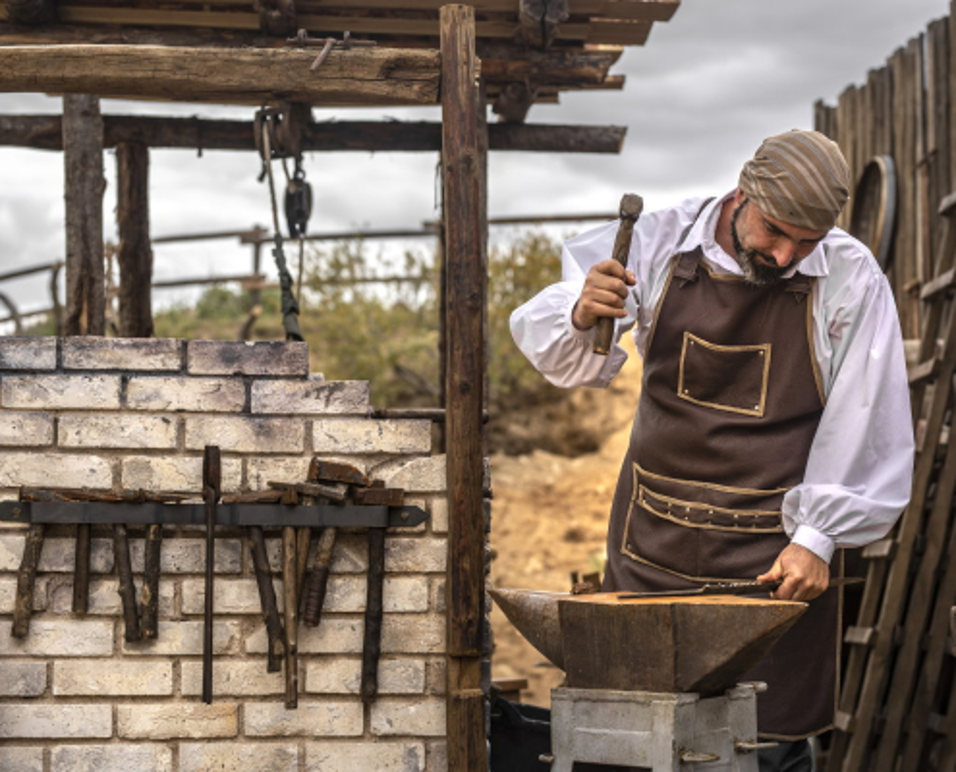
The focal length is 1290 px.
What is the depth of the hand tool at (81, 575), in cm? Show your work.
Edges: (84, 524), (79, 615)
Real size across the view ≈ 26.3 cm
Size in the image = sqrt((84 - 79)^2 + (615 - 524)^2) = 91 px
Distance from the camera = focal length * real size / size in the image = 1290 * 26.3 / 91 = 372.8 cm
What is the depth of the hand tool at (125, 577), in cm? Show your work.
Edges: (118, 525), (134, 642)
Real size across the view ≈ 34.0 cm
Size in the image = sqrt((134 - 118)^2 + (642 - 525)^2) = 118 px
Distance from the camera = focal length * real size / size in the image = 1290 * 34.0 / 118 = 371.7 cm
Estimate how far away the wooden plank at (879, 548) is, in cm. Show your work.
Edges: (861, 555), (893, 545)
Real size across the view ≈ 14.6 cm
Size in the image = sqrt((893 - 861)^2 + (555 - 545)^2) = 34 px
Distance from the camera = focal length * real size / size in the image = 1290 * 14.6 / 34 = 553.9 cm
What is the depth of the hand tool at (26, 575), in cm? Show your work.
Edges: (35, 525), (17, 638)
Real size across the view ≈ 33.1 cm
Size in the image = sqrt((35 - 17)^2 + (638 - 525)^2) = 114 px
Distance from the camera = focal length * real size / size in the image = 1290 * 33.1 / 114 = 374.6 cm
